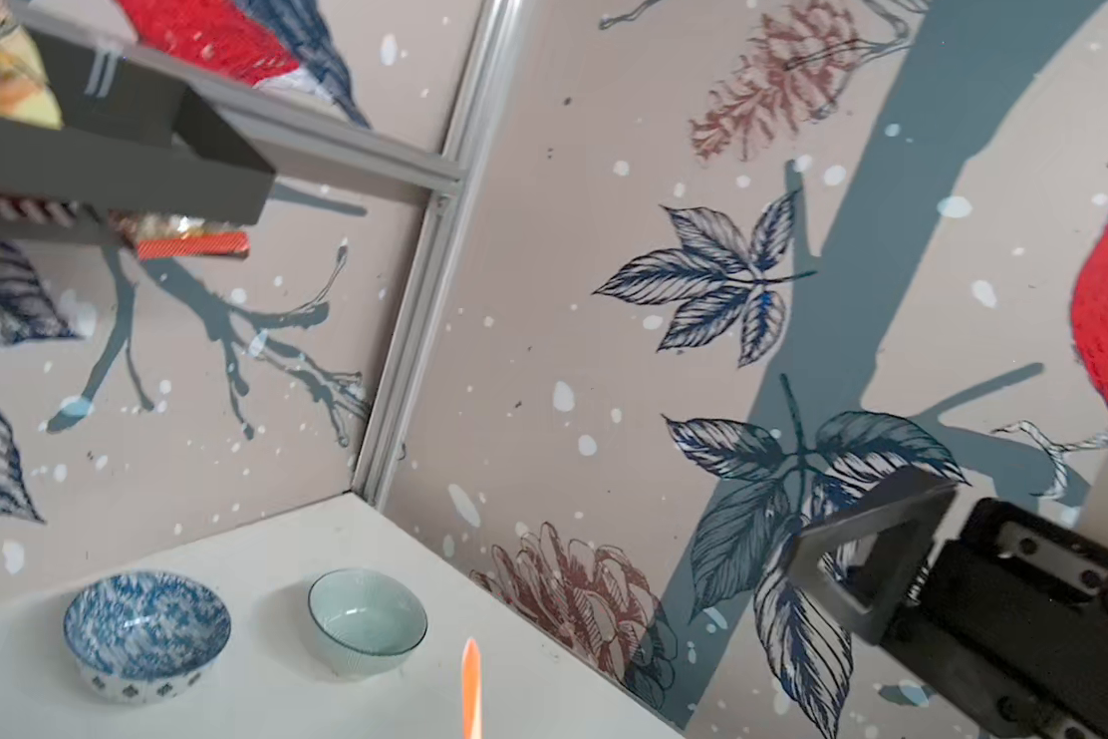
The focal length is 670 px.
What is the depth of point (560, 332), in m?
0.811
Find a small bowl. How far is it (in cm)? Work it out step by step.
Location: (374, 623)
Edge pixels: (315, 627), (426, 612)
Size in pixels = √((426 - 315)² + (627 - 612)²) = 112 px
Physical size ≈ 10.6 cm
Depth = focal length · physical size / size in pixels = 670 · 10.6 / 112 = 63.4 cm
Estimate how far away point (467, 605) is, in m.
0.792
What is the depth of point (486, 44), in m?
0.777
